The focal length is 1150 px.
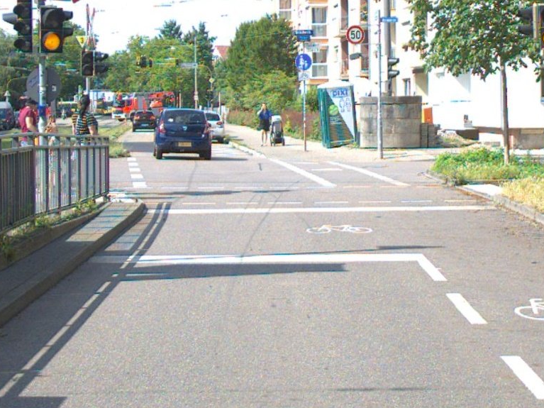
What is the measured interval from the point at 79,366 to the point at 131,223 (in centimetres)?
817

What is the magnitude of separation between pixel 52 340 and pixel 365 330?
6.83 ft

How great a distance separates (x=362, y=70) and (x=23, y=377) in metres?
62.4

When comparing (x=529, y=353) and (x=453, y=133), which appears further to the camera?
(x=453, y=133)

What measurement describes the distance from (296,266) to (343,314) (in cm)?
236

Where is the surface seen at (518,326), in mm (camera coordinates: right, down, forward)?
(1702, 802, 7935)

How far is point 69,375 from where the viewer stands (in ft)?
22.0

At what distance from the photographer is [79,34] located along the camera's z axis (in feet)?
118

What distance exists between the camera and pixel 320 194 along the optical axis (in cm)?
1956

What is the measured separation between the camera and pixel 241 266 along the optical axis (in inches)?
435

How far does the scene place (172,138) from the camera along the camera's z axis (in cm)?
3427

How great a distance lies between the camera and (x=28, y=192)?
458 inches

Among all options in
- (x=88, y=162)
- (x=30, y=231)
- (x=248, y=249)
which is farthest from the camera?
(x=88, y=162)

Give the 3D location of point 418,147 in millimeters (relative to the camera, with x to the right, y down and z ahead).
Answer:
(5104, -1882, 39843)

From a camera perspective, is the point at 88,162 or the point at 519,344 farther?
the point at 88,162

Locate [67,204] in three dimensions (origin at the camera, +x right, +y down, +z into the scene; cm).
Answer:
(-244, -1, 1382)

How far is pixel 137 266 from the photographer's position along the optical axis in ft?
36.8

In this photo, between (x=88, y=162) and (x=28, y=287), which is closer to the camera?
(x=28, y=287)

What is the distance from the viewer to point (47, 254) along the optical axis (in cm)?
1104

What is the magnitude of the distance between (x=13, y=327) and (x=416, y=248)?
5.37 meters

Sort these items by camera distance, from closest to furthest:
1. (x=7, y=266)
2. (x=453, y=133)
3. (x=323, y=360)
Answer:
(x=323, y=360) → (x=7, y=266) → (x=453, y=133)

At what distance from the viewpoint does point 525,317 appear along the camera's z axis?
823cm

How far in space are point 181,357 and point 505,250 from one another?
5793 millimetres
